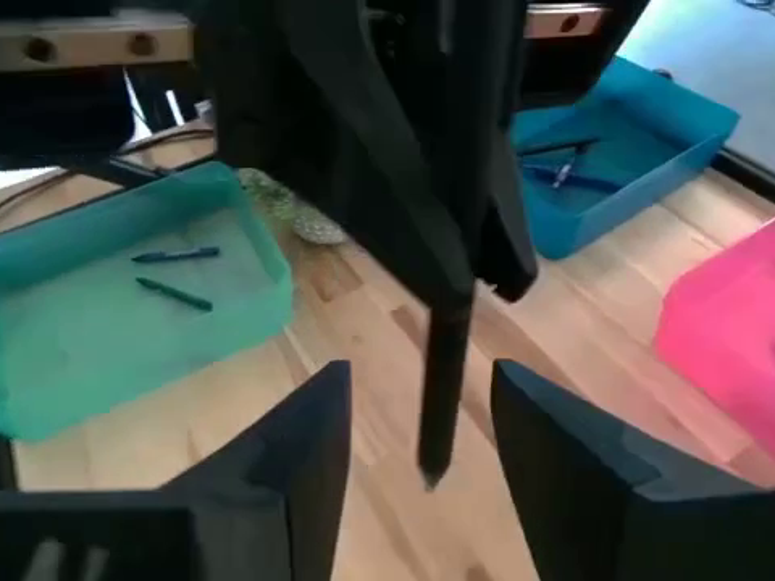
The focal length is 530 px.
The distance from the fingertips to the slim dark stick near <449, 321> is 0.5 in.
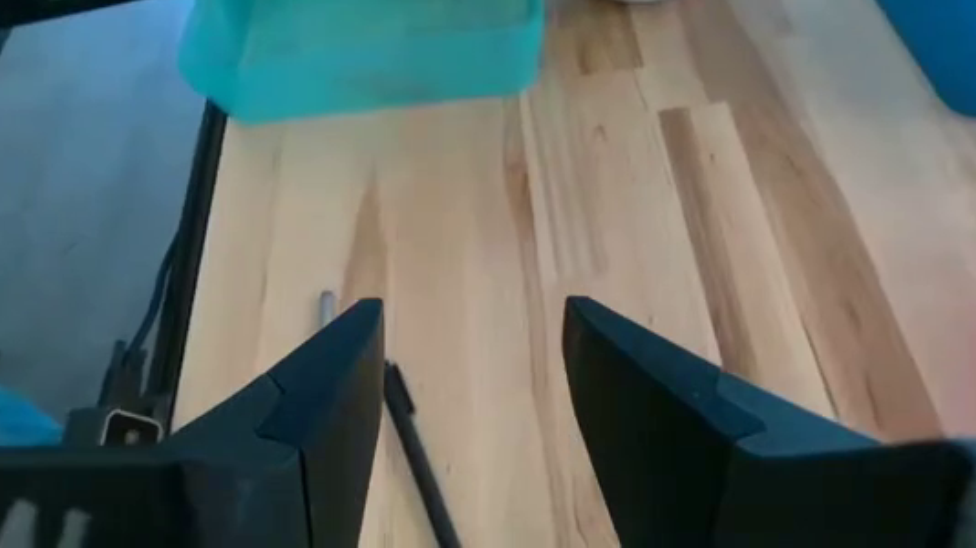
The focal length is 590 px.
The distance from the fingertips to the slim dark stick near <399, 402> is 9.2 in.
